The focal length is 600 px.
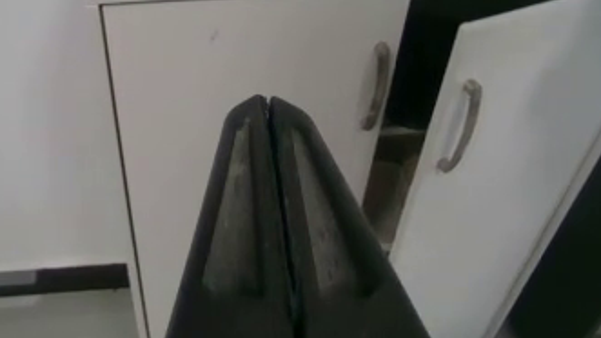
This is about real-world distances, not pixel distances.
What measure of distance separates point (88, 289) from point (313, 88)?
2.351 ft

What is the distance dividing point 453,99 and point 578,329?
0.558 m

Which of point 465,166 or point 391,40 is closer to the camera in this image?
point 391,40

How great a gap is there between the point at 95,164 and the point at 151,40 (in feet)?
1.481

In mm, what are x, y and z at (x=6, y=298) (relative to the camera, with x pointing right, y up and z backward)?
(-521, -232, -996)

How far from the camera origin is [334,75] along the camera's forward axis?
49.2 centimetres

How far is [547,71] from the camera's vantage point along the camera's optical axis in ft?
1.801

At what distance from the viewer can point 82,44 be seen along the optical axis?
0.692 metres

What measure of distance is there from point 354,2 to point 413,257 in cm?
33.9

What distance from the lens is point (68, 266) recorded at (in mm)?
981

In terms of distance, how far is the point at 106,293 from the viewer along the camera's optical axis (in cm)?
103.3

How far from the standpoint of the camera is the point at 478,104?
1.783ft

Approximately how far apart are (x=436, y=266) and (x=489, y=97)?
24.6 centimetres

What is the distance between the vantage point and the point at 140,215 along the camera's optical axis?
560 millimetres

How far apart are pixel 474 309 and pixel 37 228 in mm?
660

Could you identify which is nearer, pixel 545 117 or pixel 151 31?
pixel 151 31

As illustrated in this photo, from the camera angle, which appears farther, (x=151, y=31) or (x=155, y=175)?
(x=155, y=175)

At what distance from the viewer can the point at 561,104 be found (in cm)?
58.4

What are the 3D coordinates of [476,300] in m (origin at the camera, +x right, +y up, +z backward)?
(0.224, -0.170, -0.810)

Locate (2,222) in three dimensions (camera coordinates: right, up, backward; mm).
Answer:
(-469, -85, -881)

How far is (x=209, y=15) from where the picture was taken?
42.7 centimetres
